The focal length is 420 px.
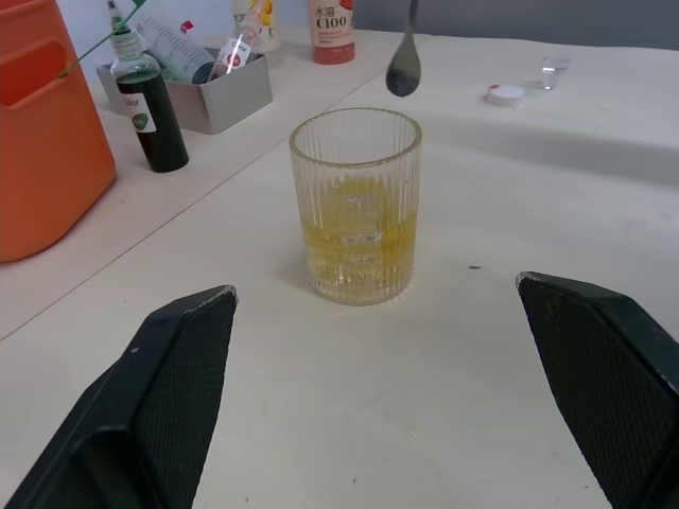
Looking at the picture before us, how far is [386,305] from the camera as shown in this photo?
249 millimetres

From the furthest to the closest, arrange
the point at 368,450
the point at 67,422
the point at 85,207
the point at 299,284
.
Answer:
1. the point at 85,207
2. the point at 299,284
3. the point at 368,450
4. the point at 67,422

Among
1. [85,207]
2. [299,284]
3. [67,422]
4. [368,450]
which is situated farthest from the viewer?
[85,207]

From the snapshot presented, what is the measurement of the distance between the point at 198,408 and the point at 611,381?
71 mm

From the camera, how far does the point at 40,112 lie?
28.8 centimetres

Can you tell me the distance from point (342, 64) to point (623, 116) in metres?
0.36

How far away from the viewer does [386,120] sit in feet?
0.76

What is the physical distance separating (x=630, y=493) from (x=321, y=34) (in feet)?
2.01

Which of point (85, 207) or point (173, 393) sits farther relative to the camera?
point (85, 207)

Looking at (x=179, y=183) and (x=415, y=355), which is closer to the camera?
(x=415, y=355)

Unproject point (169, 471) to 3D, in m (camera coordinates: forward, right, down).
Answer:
(0.064, -0.026, 0.034)

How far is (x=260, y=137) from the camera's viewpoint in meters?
0.44

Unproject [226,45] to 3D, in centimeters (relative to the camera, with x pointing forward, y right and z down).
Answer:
(44.8, -11.8, -22.2)

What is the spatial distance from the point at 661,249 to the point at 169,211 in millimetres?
359

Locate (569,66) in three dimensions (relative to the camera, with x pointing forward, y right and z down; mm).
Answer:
(519, 292, -232)

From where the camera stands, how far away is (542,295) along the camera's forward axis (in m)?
0.09

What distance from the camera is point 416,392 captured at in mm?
204

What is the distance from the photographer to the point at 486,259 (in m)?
0.27

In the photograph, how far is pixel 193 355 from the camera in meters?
0.07

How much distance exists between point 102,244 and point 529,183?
337mm

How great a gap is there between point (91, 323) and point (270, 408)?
136 millimetres

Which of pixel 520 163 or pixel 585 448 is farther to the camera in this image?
pixel 520 163

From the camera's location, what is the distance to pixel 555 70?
0.46m
